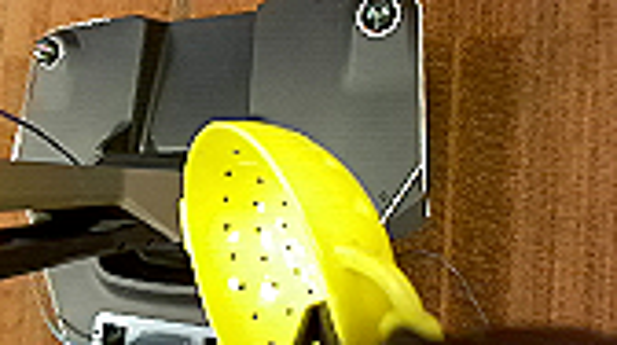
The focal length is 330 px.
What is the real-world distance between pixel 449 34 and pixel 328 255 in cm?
69.5

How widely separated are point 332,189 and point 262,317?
9.4cm

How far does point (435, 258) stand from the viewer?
2.171 ft

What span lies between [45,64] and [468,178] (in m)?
0.783

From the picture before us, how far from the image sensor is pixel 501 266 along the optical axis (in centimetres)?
63.3

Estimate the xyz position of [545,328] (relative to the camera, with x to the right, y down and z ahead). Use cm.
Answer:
(41.1, 27.1, 57.3)

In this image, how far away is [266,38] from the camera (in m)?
0.467

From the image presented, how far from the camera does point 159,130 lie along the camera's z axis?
529 mm

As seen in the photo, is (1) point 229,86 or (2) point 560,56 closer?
(1) point 229,86

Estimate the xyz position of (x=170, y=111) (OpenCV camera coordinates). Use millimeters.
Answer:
(-218, -97, 527)

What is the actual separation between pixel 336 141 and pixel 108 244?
10.59 inches

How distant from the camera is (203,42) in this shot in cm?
53.0

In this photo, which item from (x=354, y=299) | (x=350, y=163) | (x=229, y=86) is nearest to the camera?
(x=354, y=299)

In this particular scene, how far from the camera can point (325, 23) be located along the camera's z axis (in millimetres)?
446

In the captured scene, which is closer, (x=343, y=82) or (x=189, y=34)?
(x=343, y=82)

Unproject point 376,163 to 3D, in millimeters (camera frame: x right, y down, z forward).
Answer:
(84, -11, 406)

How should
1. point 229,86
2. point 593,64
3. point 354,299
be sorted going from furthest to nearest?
point 593,64 → point 229,86 → point 354,299

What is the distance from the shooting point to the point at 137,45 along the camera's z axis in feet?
1.720

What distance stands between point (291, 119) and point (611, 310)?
2.174 feet

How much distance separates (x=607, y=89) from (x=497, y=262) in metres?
0.374

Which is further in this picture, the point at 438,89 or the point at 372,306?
the point at 438,89

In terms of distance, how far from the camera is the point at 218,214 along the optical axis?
19.6 centimetres

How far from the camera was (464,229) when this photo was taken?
650mm
